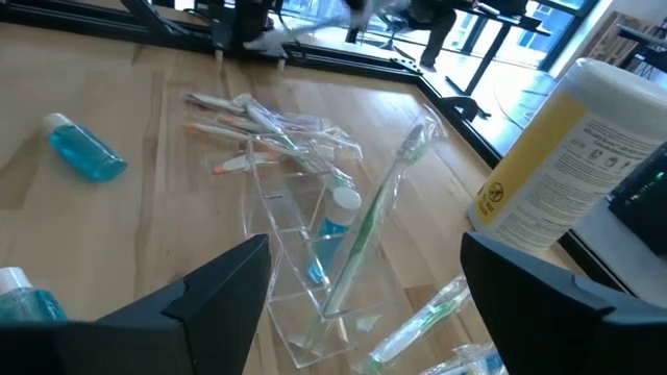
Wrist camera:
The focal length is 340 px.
[request] How far does the white cap at column 344, row 206 sit to either side of the jaws in cm?
[reply] 0.8 cm to the left
[request] What's the forward offset of the white cap at column 344, row 206 from the fingertips along the tool axis?
A. 13.0 cm
B. 6.0 cm
[reply] A
